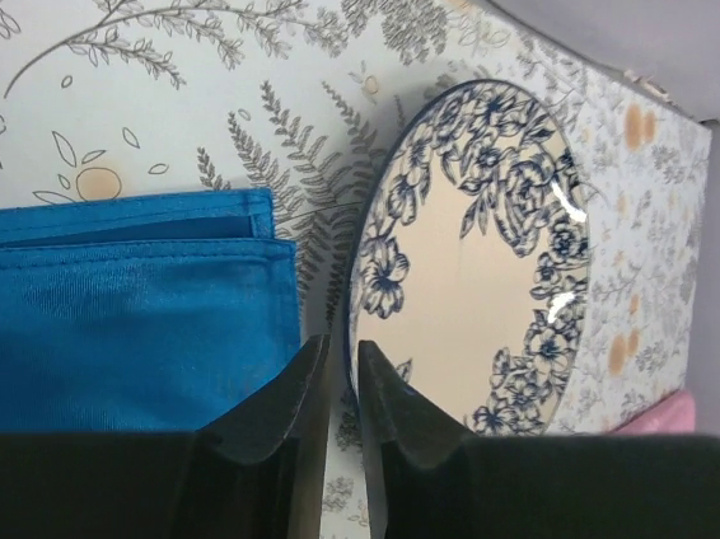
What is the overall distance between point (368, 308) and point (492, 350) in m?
0.111

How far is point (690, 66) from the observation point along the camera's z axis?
42.3 centimetres

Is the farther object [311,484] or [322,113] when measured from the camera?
[322,113]

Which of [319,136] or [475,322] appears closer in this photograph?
[319,136]

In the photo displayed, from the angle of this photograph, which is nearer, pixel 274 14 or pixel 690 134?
pixel 274 14

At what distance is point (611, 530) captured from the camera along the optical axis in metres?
0.029

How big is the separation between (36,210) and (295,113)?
99 millimetres

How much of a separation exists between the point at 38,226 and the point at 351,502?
0.589 ft

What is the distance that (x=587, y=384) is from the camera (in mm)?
416

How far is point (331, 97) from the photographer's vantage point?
0.682 feet

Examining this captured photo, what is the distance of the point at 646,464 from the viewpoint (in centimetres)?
3.2

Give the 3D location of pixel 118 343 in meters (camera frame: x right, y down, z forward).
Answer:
(-0.076, 0.023, 0.154)

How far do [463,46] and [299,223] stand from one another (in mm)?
141

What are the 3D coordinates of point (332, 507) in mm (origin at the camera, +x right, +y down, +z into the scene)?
(-13, 111, 227)

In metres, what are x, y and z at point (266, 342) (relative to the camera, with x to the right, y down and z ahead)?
(-0.036, 0.028, 0.189)

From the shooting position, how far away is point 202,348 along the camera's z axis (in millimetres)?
173

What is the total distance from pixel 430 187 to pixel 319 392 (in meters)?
0.152

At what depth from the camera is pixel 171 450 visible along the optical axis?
0.032 metres

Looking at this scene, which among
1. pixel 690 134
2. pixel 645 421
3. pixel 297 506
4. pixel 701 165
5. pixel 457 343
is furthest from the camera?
pixel 701 165

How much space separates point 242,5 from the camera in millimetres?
177

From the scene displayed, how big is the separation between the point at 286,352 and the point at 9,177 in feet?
0.354

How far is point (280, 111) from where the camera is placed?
0.629ft

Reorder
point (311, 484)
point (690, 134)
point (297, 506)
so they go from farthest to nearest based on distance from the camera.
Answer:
point (690, 134)
point (311, 484)
point (297, 506)
